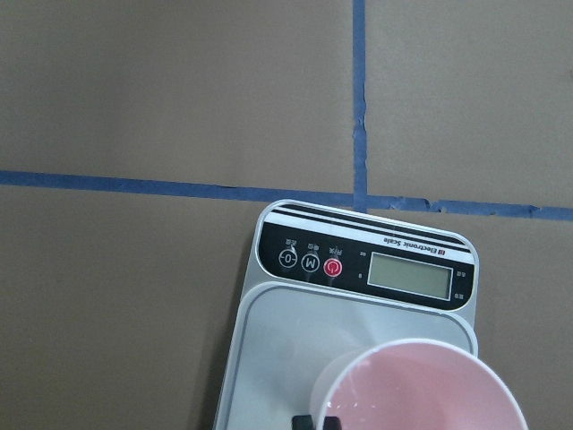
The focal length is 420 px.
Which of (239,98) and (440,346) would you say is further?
(239,98)

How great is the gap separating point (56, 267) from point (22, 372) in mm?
67

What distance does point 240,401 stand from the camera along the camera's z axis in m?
0.233

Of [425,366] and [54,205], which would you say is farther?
[54,205]

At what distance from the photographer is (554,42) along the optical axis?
1.110 feet

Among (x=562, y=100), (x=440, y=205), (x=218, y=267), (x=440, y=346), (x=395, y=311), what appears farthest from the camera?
(x=562, y=100)

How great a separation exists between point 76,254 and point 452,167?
0.890ft

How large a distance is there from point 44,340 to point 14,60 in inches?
7.88

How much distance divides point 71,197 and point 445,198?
0.263 metres

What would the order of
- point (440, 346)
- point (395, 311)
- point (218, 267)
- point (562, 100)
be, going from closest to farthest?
point (440, 346) < point (395, 311) < point (218, 267) < point (562, 100)

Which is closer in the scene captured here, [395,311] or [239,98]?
[395,311]

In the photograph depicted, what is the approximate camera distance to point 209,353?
0.269 m

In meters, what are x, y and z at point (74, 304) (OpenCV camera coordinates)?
(-0.137, 0.056, 0.269)

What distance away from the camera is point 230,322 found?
0.274m

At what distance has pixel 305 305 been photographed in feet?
0.815

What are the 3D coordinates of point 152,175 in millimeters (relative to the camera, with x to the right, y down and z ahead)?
(-94, -30, 290)

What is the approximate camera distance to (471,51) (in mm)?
330

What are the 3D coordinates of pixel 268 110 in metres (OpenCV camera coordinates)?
(-0.014, -0.079, 0.307)

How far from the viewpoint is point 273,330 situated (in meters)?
0.244

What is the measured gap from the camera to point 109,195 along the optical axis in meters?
0.285

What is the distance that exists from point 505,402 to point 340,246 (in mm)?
122

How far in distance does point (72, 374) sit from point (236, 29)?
0.267 meters

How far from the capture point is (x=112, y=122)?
296 mm
